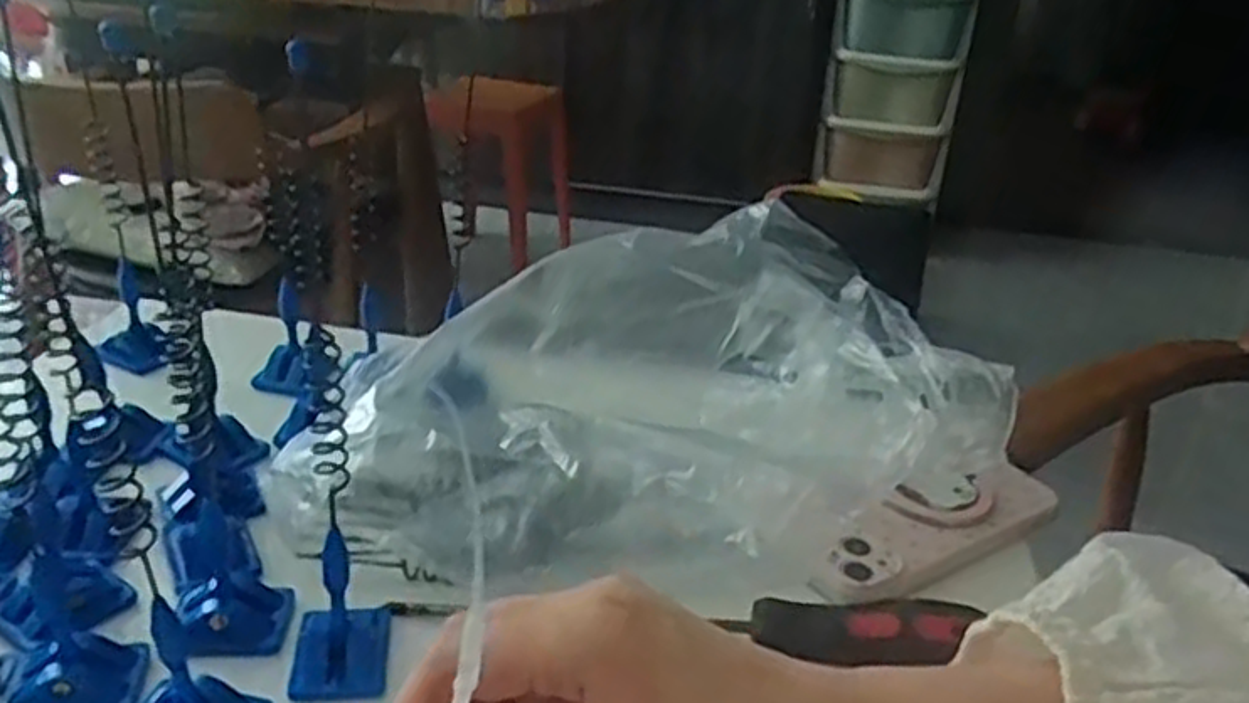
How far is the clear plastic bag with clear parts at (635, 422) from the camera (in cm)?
49.0
